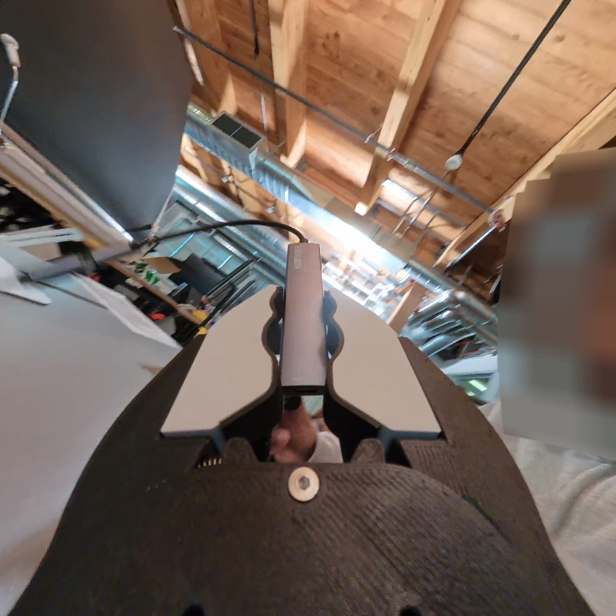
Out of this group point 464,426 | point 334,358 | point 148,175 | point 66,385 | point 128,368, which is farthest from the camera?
point 148,175

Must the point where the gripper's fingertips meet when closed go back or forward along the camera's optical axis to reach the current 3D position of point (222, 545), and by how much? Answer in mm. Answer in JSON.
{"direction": "back", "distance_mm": 102}

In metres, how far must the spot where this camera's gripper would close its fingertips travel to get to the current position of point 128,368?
0.38

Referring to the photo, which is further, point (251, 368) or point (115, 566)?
point (251, 368)

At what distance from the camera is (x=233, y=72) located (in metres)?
3.34

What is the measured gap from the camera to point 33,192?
289mm

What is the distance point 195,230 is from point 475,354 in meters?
4.06

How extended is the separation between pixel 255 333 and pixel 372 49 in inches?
123.36

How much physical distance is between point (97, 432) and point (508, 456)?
0.950 ft

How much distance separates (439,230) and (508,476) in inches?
148.91

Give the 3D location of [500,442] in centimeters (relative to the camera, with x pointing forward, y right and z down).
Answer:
(6.1, 4.6, 3.2)

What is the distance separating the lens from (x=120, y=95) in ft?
1.21

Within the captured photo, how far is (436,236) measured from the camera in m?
3.33

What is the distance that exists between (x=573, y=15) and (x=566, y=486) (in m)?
2.57

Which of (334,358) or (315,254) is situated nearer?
(334,358)

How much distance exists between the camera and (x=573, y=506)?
25.2cm

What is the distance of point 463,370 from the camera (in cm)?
366.9

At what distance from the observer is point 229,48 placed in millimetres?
3095

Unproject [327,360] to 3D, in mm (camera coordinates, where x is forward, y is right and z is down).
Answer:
(109, 8, 22)

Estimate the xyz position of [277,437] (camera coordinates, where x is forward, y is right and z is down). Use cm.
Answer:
(24.4, -2.9, 12.2)

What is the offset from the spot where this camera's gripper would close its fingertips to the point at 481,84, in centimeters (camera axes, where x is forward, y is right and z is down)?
(182.1, 132.0, -169.2)

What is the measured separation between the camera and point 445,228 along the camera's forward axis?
10.573 ft

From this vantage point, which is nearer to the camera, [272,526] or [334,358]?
[272,526]

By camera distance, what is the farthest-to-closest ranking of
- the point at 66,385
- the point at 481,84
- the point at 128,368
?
1. the point at 481,84
2. the point at 128,368
3. the point at 66,385

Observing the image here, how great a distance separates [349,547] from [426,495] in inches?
0.67

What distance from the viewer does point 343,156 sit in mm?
3313

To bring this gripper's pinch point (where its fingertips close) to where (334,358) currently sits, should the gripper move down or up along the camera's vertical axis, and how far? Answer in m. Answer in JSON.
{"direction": "down", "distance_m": 0.026}
